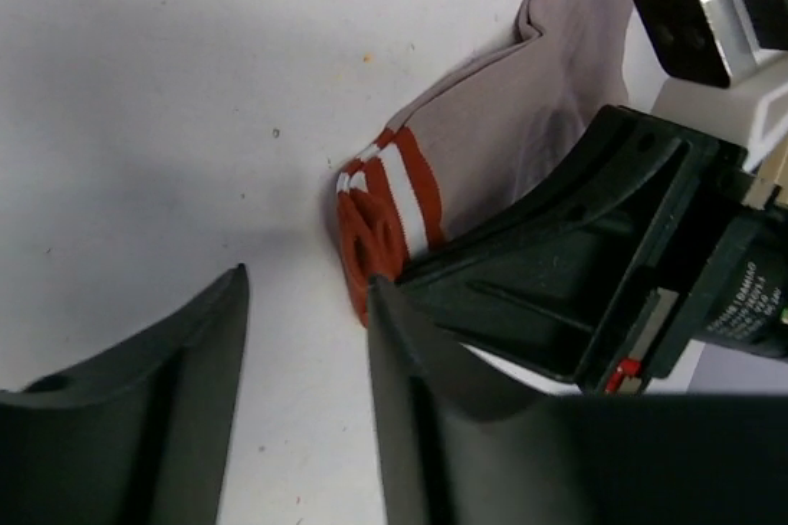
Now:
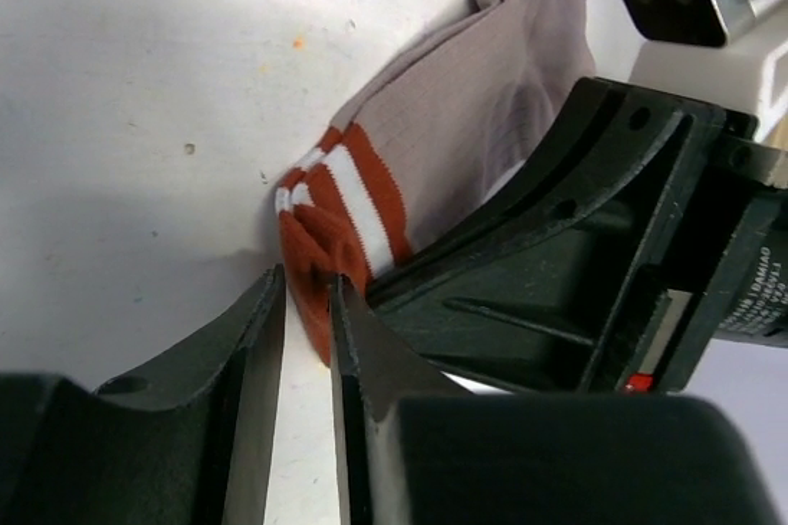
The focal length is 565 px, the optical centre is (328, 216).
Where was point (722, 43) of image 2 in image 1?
[727, 85]
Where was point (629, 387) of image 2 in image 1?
[619, 370]
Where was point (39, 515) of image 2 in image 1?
on the gripper
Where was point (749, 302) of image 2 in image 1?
[734, 309]
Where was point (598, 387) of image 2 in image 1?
[594, 369]
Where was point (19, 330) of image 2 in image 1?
[141, 254]
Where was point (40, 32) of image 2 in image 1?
[184, 38]
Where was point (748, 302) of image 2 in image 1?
[733, 309]
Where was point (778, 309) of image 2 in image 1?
[761, 319]
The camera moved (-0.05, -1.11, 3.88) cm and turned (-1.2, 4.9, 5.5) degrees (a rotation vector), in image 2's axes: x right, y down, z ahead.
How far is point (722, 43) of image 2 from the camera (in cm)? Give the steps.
Match in image 1: (727, 85)
Lens distortion: small
Without the rotation = (727, 85) rotated by (1.2, -4.9, -5.5) degrees = (647, 46)
Parallax in x = 647 - 722 = -75 px
Pixels from centre = 647 - 328 = 319 px
Depth = (focal length × move right - pixels from centre × move ahead) / parallax = (565 × (-0.05) - 319 × 3.88) / (-75) = (-28.25 - 1237.72) / (-75) = -1265.97 / (-75) = 16.9 cm
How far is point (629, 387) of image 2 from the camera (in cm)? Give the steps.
Match in image 1: (619, 370)
Lens distortion: small
Without the rotation = (619, 370) rotated by (1.2, -4.9, -5.5) degrees = (571, 327)
Parallax in y = 327 - 387 = -60 px
Pixels from centre = 327 - 216 = 111 px
Depth = (focal length × move down - pixels from centre × move ahead) / parallax = (565 × (-1.11) - 111 × 3.88) / (-60) = (-627.15 - 430.68) / (-60) = -1057.83 / (-60) = 17.6 cm
